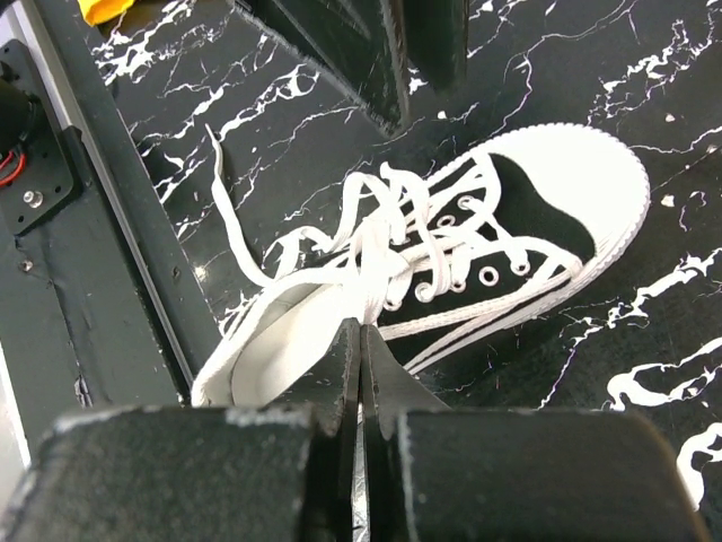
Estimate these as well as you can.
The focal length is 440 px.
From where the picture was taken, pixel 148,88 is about 14.1 in away.
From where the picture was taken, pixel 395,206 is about 7.6 in away.
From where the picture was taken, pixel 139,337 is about 11.9 in away.
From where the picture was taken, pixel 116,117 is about 14.3 in away.
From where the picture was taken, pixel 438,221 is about 8.3 in away.
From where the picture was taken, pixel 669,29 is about 9.9 in away.
